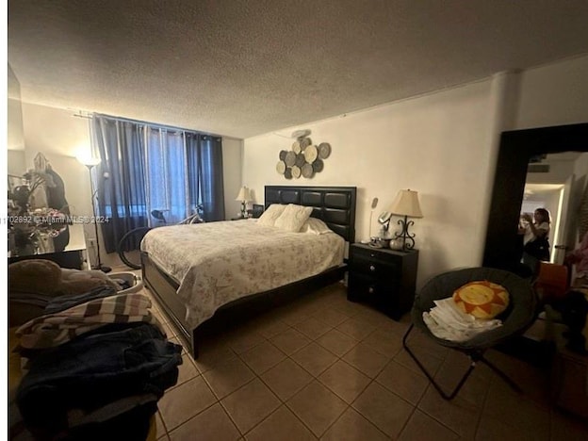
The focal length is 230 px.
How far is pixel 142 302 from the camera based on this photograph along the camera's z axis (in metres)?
0.94

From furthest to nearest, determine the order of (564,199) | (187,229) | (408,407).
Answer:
(187,229) → (564,199) → (408,407)

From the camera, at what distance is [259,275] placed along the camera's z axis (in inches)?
86.6

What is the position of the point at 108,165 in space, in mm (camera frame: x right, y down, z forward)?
(-2800, -832, 3497)

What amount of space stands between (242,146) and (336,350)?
4.40 m

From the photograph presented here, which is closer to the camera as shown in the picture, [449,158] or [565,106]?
[565,106]

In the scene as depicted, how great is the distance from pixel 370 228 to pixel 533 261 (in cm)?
149

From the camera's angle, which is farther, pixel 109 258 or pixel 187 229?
pixel 109 258

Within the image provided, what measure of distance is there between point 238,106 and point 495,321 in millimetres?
3202

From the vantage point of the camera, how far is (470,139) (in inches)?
86.2

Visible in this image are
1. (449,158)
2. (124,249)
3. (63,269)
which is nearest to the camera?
(63,269)

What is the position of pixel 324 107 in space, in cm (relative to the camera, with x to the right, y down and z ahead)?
(39, -142, 293)

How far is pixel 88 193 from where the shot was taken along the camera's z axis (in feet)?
11.3

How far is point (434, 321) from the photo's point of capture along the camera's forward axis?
168 cm

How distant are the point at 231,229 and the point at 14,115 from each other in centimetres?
213

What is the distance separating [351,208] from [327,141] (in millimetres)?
1082

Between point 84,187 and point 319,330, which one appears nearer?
point 319,330

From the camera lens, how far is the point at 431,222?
2.49 metres

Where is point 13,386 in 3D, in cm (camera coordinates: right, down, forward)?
(-74, 44, 61)

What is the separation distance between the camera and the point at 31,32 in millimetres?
1523

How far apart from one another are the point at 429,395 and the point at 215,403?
54.4 inches

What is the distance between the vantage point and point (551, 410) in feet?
4.69

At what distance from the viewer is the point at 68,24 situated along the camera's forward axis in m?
1.45
